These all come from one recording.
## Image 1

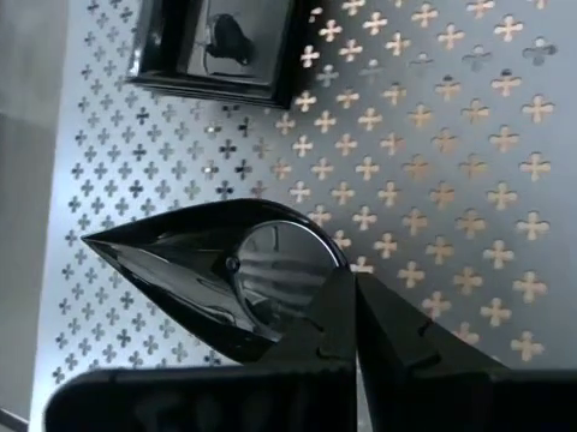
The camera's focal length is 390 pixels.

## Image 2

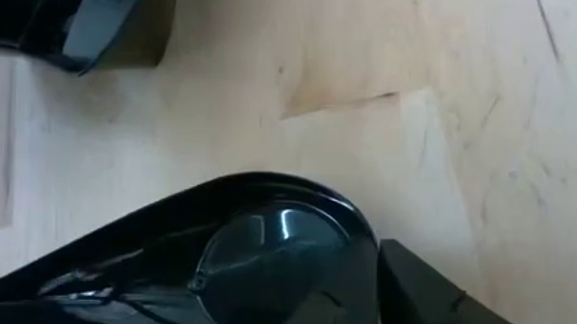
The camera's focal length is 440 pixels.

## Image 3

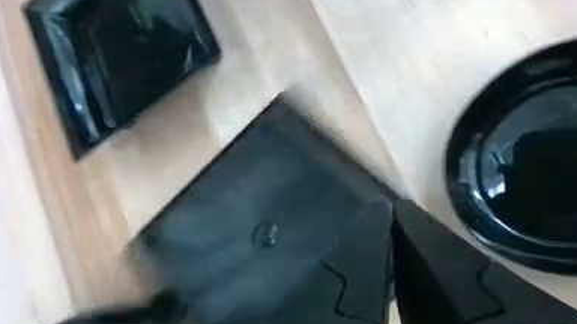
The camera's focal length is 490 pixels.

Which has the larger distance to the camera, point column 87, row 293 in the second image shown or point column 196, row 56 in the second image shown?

The more distant is point column 196, row 56 in the second image shown.

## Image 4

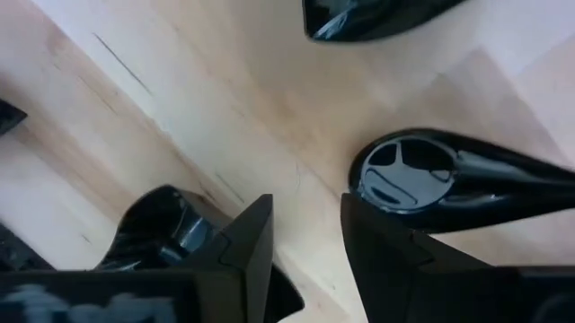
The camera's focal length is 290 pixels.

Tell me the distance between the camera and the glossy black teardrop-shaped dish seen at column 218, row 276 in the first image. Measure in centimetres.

Looks like 13.9 cm.

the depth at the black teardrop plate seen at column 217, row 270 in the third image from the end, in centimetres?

11.5 cm from the camera.

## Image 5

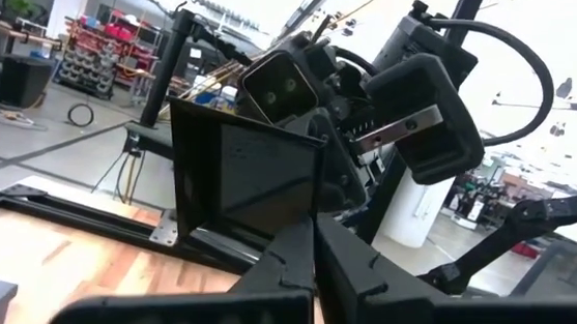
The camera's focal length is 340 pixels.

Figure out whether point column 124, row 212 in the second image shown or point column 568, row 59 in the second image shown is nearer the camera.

Closer: point column 568, row 59 in the second image shown

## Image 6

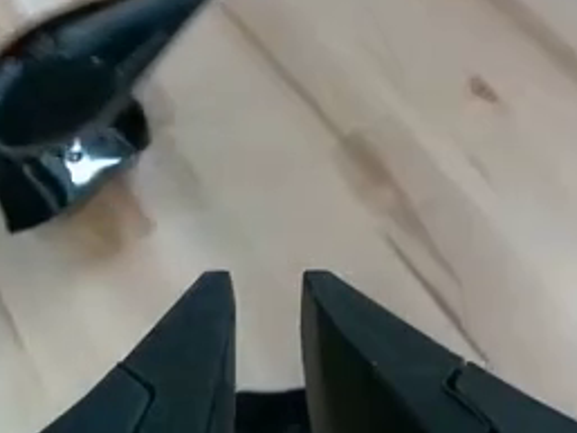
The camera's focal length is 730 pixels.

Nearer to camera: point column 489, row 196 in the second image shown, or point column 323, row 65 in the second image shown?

Point column 489, row 196 in the second image shown is closest.

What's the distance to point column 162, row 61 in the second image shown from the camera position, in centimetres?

Roughly 14.5 cm.

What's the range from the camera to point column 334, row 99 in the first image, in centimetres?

The camera is 13.1 cm from point column 334, row 99 in the first image.

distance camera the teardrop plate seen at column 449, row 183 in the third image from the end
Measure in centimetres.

Its depth is about 12.7 cm.

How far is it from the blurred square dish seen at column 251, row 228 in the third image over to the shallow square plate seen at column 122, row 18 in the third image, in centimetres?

It's about 8.0 cm.

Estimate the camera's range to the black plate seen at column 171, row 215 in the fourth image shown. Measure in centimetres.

The black plate seen at column 171, row 215 in the fourth image shown sits about 12.2 cm away.

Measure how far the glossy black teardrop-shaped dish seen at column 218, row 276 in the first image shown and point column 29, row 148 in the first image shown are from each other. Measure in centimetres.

approx 230.5 cm

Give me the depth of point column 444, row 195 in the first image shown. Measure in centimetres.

Roughly 11.1 cm from the viewpoint.

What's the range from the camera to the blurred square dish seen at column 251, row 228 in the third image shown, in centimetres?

Approximately 14.7 cm.

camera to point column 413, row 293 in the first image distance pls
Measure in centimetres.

Looks like 11.3 cm.

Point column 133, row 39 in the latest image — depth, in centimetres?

Maybe 21.2 cm.

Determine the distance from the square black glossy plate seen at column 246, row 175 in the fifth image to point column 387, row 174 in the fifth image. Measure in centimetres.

That's roughly 62.9 cm.

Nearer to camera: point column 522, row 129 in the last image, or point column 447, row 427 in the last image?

Point column 447, row 427 in the last image sits closer.

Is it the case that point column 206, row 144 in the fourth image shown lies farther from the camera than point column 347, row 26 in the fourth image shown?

Yes

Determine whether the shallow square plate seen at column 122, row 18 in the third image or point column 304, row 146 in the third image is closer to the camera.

It looks like point column 304, row 146 in the third image is nearer.

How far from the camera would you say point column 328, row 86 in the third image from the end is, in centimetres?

It's about 13.1 cm away.

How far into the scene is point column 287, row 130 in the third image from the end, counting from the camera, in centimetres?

Its depth is about 14.1 cm.

